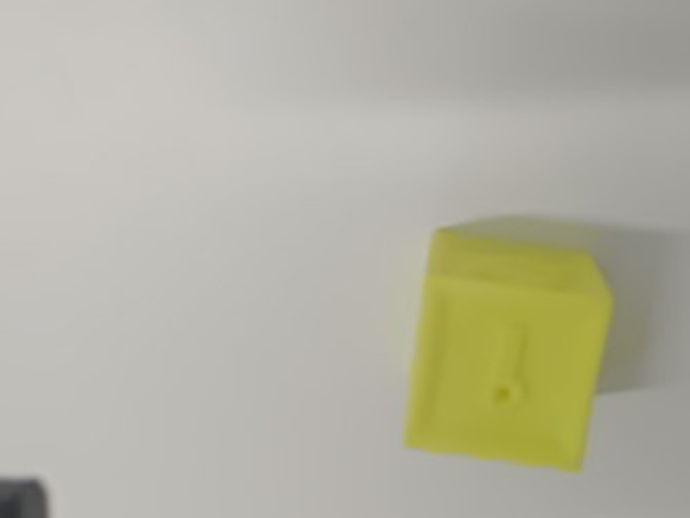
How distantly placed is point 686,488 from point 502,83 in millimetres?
156

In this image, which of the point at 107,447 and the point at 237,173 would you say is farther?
the point at 107,447

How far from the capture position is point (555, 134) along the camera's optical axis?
0.326 m

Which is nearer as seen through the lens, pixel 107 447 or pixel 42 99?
pixel 42 99

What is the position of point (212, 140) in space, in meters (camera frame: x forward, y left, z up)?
(0.339, 0.042, 0.038)

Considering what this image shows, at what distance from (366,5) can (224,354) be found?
0.126 metres

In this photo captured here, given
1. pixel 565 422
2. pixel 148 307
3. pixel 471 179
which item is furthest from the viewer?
pixel 148 307

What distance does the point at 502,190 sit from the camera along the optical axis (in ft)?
1.093

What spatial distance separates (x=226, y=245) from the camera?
1.145ft

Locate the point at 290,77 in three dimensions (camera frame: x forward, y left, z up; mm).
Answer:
(330, 17, 57)

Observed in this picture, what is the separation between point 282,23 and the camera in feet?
1.070

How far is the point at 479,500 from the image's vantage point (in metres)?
0.365

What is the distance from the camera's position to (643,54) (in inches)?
12.43

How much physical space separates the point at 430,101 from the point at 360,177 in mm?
34

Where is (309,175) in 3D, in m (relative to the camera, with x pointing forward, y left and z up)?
(0.339, 0.011, 0.027)

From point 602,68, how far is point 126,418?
199mm

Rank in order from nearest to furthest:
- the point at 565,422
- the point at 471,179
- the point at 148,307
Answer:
the point at 565,422 → the point at 471,179 → the point at 148,307

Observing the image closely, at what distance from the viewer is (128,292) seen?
35.8cm

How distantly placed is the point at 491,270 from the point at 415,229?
0.042 meters

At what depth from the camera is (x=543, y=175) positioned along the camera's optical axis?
1.083ft

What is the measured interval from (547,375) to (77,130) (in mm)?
168

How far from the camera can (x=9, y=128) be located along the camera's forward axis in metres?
0.346

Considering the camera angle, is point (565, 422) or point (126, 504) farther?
point (126, 504)
